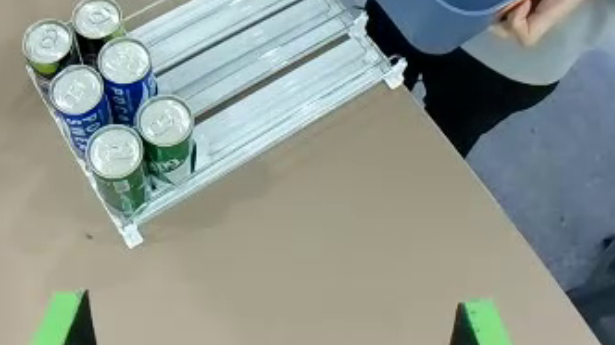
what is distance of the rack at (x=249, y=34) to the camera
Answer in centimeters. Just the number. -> 80.6
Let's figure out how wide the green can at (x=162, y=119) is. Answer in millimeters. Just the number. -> 44
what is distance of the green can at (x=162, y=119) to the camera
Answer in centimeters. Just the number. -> 60.5
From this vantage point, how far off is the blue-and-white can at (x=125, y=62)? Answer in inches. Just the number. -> 24.6
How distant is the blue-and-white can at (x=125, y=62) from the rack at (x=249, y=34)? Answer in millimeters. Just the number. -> 219
